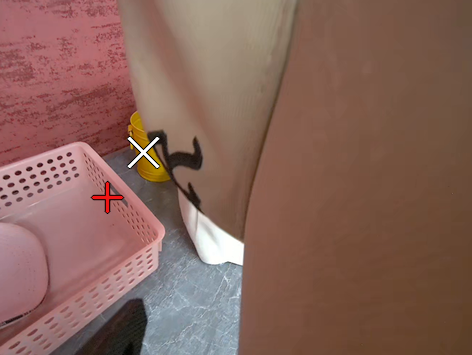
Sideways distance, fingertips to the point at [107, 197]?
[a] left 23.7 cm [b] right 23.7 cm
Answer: [a] left 23.7 cm
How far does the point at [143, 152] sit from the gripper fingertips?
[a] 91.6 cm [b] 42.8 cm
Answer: [b] 42.8 cm
